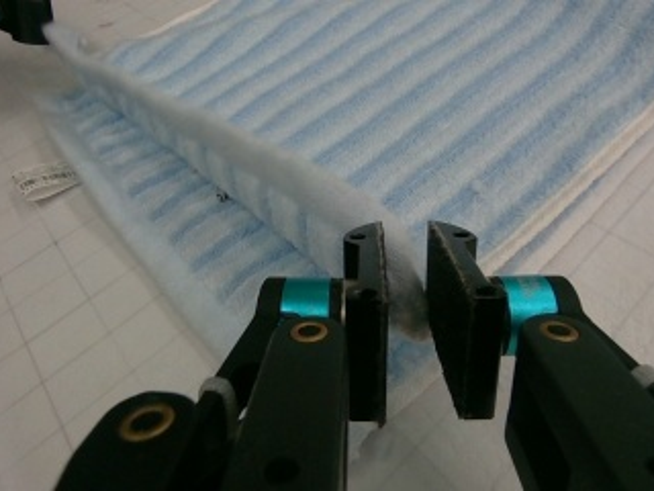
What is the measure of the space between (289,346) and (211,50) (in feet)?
0.796

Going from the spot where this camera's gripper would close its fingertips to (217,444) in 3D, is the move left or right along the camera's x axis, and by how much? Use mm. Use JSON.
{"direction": "left", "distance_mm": 31}

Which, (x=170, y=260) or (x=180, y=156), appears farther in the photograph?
(x=180, y=156)

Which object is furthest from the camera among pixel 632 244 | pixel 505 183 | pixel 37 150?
pixel 37 150

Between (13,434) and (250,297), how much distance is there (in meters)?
0.079

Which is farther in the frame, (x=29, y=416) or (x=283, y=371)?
(x=29, y=416)

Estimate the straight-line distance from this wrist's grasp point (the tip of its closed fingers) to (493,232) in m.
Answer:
0.056

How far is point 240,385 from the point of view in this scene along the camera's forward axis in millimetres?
68

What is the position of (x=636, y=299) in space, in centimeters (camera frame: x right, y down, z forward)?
(9.2, 1.6, 12.5)

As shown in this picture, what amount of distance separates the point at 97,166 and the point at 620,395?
0.725 feet

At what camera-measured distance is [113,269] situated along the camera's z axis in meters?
0.172

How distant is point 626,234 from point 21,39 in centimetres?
29.0

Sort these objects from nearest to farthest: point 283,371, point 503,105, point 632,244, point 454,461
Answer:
point 283,371
point 454,461
point 632,244
point 503,105

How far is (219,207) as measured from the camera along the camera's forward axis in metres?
0.180

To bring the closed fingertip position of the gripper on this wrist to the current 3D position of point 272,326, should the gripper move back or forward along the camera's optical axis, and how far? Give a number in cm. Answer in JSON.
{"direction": "back", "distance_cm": 3.5}

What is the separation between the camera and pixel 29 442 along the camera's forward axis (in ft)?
0.446

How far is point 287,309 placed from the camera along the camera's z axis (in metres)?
0.079

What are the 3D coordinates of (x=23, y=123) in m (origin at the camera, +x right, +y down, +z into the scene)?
(-0.163, -0.066, 0.250)

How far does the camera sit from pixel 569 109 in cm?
17.8

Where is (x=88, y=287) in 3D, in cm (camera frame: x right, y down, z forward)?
(-8.7, 1.5, 16.9)

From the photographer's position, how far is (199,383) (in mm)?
133

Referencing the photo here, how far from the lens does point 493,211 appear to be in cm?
15.4

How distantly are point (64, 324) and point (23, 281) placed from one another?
3.3cm

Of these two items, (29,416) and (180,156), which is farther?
(180,156)

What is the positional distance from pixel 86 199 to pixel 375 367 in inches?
6.85

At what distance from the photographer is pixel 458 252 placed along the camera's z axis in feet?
0.276

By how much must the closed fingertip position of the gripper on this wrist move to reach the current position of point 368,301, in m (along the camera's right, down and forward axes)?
(-0.010, 0.003, -0.040)
